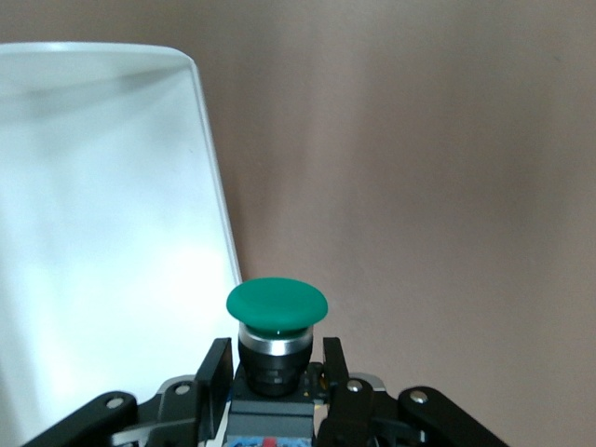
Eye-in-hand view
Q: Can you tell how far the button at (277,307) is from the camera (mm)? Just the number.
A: 129
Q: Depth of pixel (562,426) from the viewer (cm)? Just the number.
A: 37.1
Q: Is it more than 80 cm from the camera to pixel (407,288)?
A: no
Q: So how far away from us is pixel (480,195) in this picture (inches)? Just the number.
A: 13.4
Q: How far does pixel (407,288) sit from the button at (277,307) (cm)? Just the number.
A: 24.8
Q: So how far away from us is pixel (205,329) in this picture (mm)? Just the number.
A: 275
